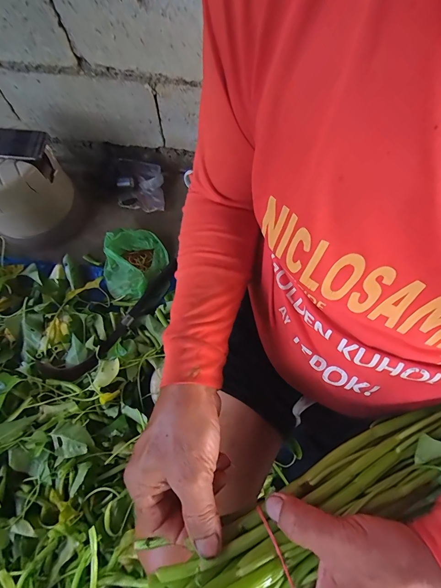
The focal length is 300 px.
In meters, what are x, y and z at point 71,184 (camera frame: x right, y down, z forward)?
(-0.405, -0.298, 0.825)

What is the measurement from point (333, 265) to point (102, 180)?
873mm

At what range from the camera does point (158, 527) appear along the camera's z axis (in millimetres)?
259

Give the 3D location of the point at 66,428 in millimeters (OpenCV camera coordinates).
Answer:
(-317, 277, 626)

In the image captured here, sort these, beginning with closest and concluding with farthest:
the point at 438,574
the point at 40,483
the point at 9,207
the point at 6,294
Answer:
1. the point at 438,574
2. the point at 40,483
3. the point at 9,207
4. the point at 6,294

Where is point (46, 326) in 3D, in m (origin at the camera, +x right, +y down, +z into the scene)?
(-0.429, 0.081, 0.750)

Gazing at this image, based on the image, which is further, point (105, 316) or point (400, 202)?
point (105, 316)

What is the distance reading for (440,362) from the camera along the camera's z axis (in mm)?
259

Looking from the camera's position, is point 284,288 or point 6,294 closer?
point 284,288

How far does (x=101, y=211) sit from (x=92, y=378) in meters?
0.499

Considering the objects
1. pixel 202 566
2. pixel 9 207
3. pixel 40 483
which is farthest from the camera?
pixel 9 207

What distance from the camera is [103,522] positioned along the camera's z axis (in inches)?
20.94

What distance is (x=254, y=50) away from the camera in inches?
7.60

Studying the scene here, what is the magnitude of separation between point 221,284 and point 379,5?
233mm

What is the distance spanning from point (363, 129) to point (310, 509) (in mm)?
279

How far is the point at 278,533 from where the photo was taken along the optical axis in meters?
0.260

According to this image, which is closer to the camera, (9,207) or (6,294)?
(9,207)

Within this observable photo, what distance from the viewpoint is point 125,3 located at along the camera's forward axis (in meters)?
0.626

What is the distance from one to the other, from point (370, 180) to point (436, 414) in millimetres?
258

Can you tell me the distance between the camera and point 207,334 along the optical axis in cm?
29.8

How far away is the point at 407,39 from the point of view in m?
0.139

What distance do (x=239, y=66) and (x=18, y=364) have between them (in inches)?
29.52

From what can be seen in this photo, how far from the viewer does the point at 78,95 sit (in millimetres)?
788
